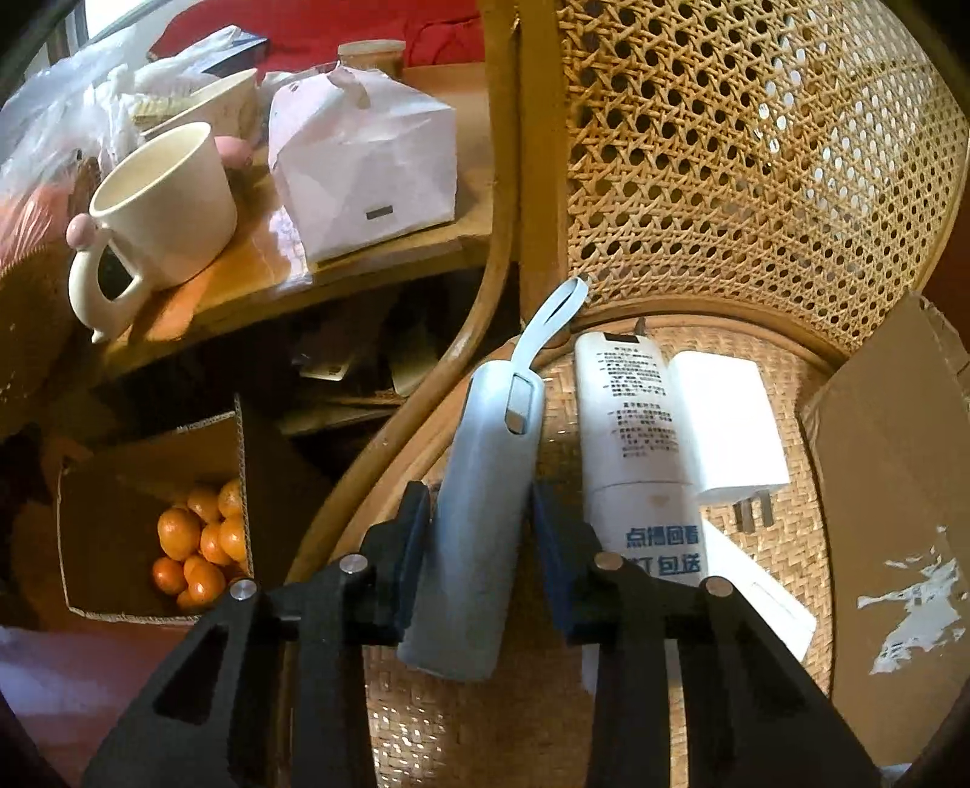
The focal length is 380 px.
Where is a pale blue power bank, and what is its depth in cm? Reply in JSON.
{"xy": [479, 485], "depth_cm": 11.1}
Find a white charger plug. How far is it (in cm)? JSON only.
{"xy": [725, 425], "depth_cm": 13.0}
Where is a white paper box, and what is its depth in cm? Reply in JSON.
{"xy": [364, 176], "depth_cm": 16.1}
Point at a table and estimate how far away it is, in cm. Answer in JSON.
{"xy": [255, 273], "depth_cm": 19.6}
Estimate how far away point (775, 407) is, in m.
0.171
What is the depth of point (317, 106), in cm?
13.7
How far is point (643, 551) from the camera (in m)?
0.096
